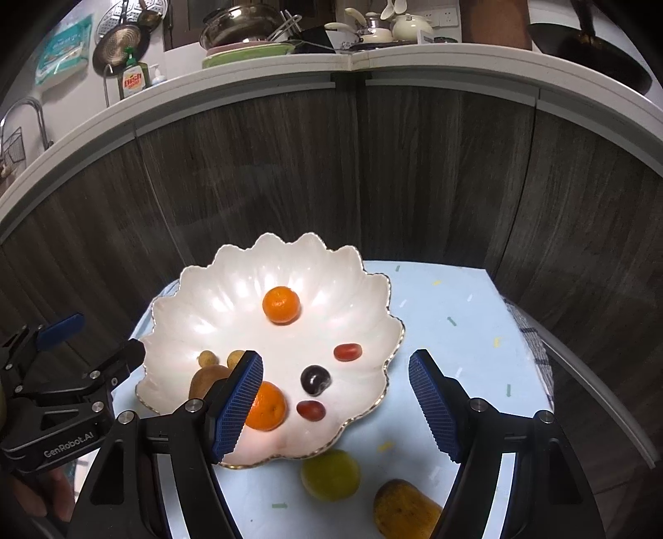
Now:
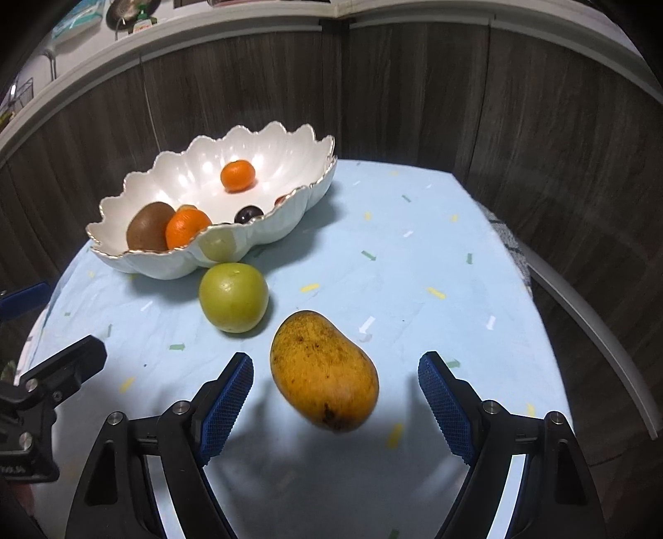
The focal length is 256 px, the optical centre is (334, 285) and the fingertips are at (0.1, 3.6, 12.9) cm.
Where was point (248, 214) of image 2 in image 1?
[316, 378]
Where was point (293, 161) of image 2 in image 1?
[338, 287]
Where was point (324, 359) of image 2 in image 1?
[419, 523]
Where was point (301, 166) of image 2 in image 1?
[349, 296]
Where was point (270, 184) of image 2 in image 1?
[315, 312]
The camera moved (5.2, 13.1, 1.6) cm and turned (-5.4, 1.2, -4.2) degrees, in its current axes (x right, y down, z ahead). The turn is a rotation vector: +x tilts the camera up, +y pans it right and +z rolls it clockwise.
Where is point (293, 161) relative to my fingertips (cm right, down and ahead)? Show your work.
Match in image 1: (338, 287)
Lens distortion: too large to triangulate
Depth ≈ 29.1 cm
Right of the camera ≈ -5.2 cm
Down from the camera ≈ -15.7 cm
Offset = (right, down, depth) - fingertips = (-5.2, -15.7, 29.1) - (0.1, 3.6, 12.9) = (-5.3, -19.3, 16.2) cm
Between the fingers? no
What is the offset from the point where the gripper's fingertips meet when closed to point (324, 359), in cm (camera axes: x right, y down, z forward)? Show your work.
Match in image 1: (419, 523)
Lens distortion: too large to triangulate
Depth ≈ 12.0 cm
Right of the camera = (x - centre x) * depth / focal length = (324 - 334) * 12.0 / 256 = -0.5 cm
Down from the camera = (y - centre y) * depth / focal length = (359 - 285) * 12.0 / 256 = 3.5 cm
Offset = (right, down, depth) - fingertips = (-0.5, 3.5, 12.0) - (0.1, 3.6, 12.9) = (-0.6, -0.1, -0.9) cm
Between the fingers? yes
